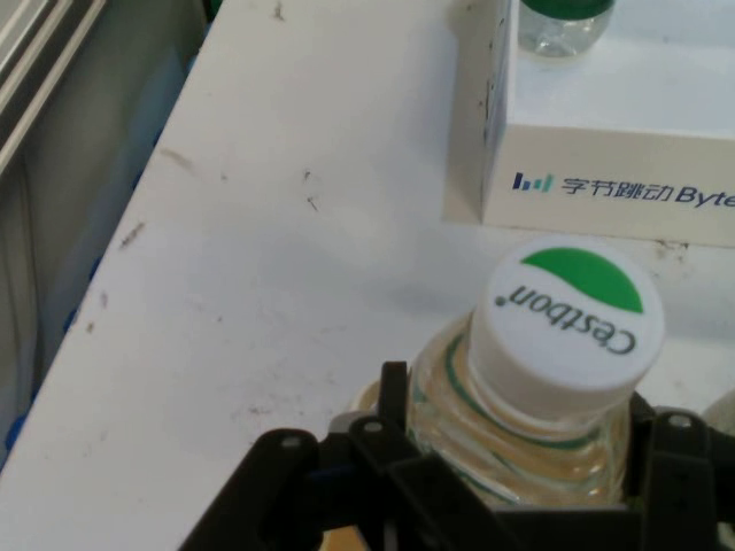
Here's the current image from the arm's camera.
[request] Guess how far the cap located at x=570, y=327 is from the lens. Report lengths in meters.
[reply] 0.132 meters.
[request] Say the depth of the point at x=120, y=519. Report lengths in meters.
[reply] 0.304 meters.
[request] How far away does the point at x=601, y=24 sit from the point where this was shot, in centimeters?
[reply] Roughly 40.6 centimeters.
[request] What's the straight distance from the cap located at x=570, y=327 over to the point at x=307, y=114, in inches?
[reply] Approximately 12.3 inches.
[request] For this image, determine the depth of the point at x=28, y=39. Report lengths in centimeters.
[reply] Its depth is about 48.3 centimeters.
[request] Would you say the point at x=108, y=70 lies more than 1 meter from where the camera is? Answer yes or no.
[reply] no
